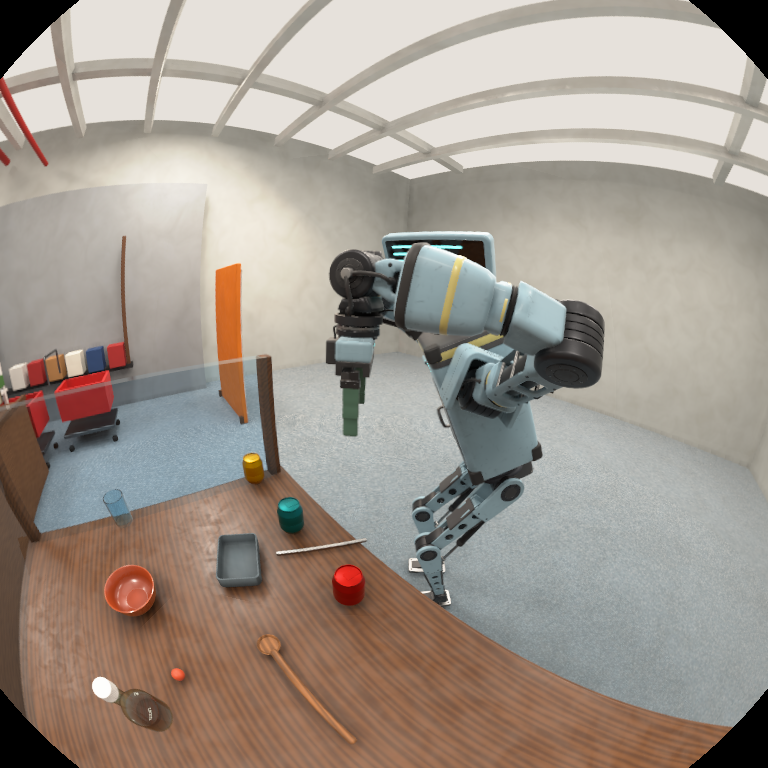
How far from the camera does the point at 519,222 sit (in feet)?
13.08

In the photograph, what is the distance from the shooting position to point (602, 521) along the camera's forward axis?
159.0 cm

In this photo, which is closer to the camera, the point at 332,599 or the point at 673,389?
the point at 332,599

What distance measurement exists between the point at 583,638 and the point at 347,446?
2.28 meters

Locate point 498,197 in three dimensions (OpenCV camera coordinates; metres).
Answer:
(1.967, -3.204, 4.112)

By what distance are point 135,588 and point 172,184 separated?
4.18m

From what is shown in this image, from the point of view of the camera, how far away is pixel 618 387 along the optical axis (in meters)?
3.38

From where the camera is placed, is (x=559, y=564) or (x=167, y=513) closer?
(x=167, y=513)

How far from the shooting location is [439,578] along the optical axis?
3.488 ft

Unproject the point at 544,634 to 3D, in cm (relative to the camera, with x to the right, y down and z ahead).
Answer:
(76.0, 118.6, 89.1)

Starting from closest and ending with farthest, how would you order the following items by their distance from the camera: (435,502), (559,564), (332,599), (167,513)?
(332,599) → (167,513) → (435,502) → (559,564)

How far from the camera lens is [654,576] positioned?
1.00 m

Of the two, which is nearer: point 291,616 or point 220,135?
point 291,616

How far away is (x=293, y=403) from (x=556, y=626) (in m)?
3.26

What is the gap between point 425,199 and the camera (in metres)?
5.17

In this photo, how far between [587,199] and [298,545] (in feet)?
16.85

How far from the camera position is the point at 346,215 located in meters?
4.62

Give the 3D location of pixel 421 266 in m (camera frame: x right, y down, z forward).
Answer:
(0.042, -0.133, 0.315)

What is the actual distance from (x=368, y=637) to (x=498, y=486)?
0.70 meters

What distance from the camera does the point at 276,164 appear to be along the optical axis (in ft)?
11.31

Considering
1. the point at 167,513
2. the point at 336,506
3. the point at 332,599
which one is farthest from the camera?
the point at 336,506

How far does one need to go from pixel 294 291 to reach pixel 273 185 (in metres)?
1.78

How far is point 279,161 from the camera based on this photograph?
345.7 centimetres
